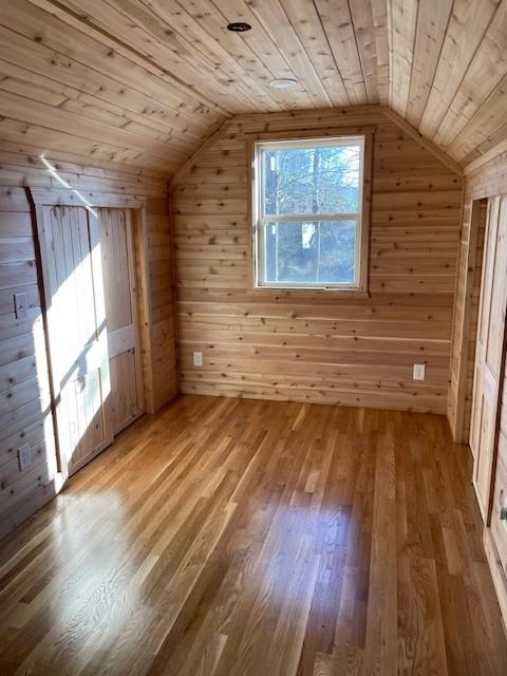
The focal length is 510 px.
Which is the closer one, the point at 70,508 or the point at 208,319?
the point at 70,508

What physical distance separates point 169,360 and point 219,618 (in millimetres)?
2898

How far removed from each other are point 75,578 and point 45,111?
2.30 metres

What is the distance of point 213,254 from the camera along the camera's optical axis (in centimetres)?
463

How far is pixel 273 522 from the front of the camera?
2.87 m

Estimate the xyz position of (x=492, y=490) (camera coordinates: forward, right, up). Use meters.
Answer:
(2.56, 1.21, -0.77)

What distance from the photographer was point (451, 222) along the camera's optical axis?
401 cm

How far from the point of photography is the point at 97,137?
3.13 m

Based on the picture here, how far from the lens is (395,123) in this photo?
13.0 ft

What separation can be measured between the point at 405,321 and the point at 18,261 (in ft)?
9.79

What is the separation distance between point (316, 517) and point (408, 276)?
220 centimetres

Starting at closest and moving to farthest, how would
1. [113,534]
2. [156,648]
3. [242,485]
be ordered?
[156,648]
[113,534]
[242,485]

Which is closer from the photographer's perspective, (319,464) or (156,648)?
(156,648)

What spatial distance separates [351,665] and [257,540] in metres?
0.88

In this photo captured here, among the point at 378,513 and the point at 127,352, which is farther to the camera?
the point at 127,352

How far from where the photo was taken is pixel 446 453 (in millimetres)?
3637

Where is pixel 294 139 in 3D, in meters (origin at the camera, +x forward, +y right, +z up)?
(4.24, 0.34, 1.66)

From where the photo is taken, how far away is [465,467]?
343 centimetres

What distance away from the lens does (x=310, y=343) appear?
4570mm

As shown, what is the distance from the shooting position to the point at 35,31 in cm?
195

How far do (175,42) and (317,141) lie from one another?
6.83 ft

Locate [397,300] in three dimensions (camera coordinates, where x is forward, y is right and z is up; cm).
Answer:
(425, 121, 32)

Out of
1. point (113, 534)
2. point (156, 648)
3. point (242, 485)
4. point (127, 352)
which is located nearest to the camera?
point (156, 648)
